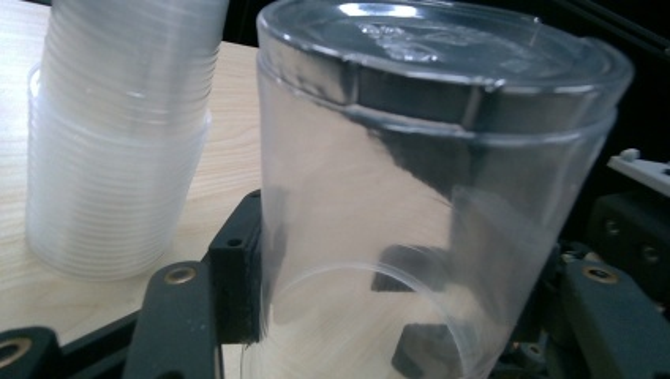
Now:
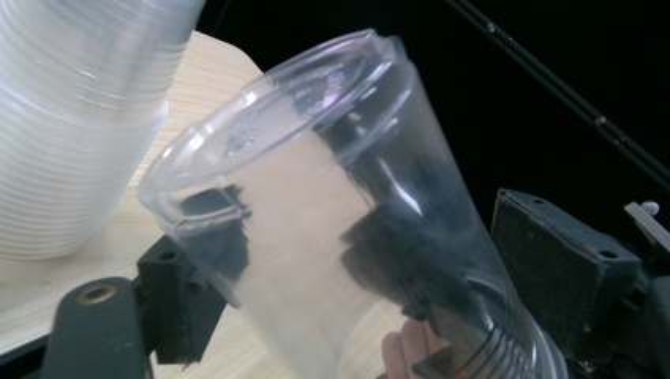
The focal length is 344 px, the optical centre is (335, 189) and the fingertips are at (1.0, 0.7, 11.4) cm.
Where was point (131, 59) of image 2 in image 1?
[170, 71]
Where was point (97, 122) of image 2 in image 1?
[149, 140]
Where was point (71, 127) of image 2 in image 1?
[128, 149]
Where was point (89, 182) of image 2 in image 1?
[152, 200]
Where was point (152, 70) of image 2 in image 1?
[191, 79]
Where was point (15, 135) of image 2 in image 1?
[81, 165]
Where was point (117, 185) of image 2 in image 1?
[177, 199]
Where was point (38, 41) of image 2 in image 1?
[86, 71]
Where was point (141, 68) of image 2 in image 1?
[181, 79]
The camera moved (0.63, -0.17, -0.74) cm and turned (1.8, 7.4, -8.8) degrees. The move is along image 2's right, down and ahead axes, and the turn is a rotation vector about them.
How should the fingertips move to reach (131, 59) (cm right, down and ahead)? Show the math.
Same point in image 1: (170, 71)
Lens distortion: small
With the camera's turn undone = (170, 71) rotated by (-1.8, -7.4, 8.8) degrees = (135, 46)
Shift in y = 46 - 59 = -13 px
Pixels from centre = 46 - 189 = -143 px
Depth = (focal length * move down - pixels from centre * move ahead) / shift = (344 * (-0.17) - (-143) * (-0.74)) / (-13) = (-58.48 - 105.82) / (-13) = -164.3 / (-13) = 12.6 cm
Right of the camera = (x - centre x) * depth / focal length = (131 - 335) * 12.6 / 344 = -7.5 cm
Down from the camera = (y - centre y) * depth / focal length = (59 - 189) * 12.6 / 344 = -4.8 cm
Offset = (right, down, depth) - fingertips = (-7.5, -4.8, 12.6) - (1.0, 0.7, 11.4) = (-8.5, -5.5, 1.2) cm
Would the fingertips close on that exact spot? no
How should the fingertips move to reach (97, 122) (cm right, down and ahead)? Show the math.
Same point in image 1: (149, 140)
Lens distortion: small
With the camera's turn undone = (149, 140) rotated by (-1.8, -7.4, 8.8) degrees = (98, 114)
Shift in y = 114 - 122 = -8 px, too small to triangulate
Depth ~ 14.4 cm
Right of the camera ~ -10.1 cm
Down from the camera ~ -2.9 cm
Offset = (right, down, depth) - fingertips = (-10.1, -2.9, 14.4) - (1.0, 0.7, 11.4) = (-11.1, -3.6, 3.0) cm
Would the fingertips close on that exact spot? no
